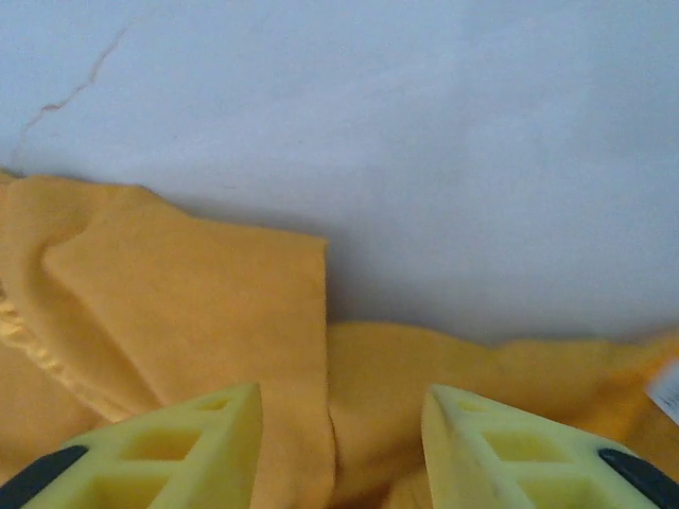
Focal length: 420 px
### From the camera, how far is the surface at 414,366?
0.142m.

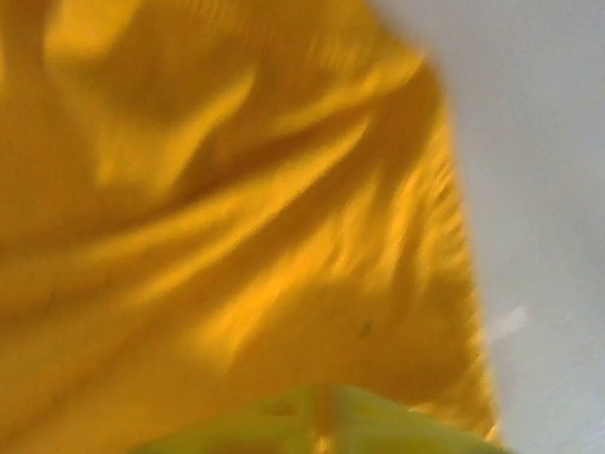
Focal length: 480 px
### From the camera, how far is the surface at 520,212?
0.157m.

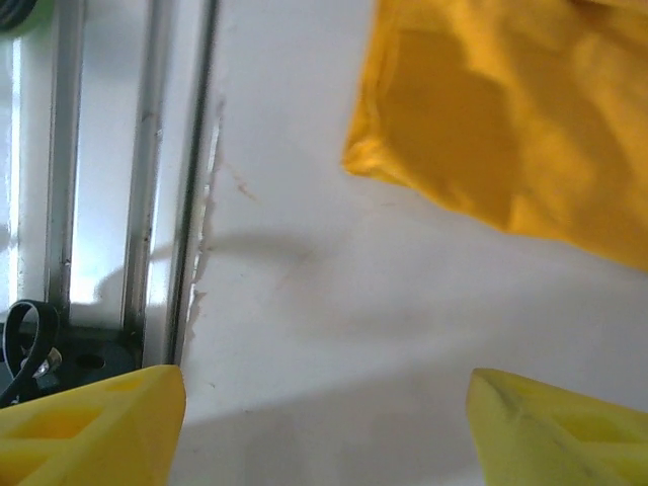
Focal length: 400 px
### From the camera, how far is the surface at 147,253?
0.160m.

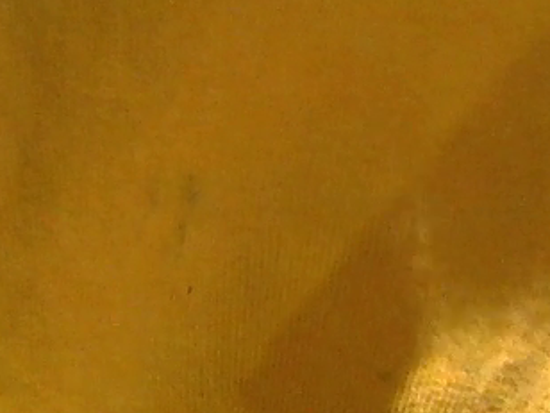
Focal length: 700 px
### From the camera, how far is the surface at 525,208?
0.072m.

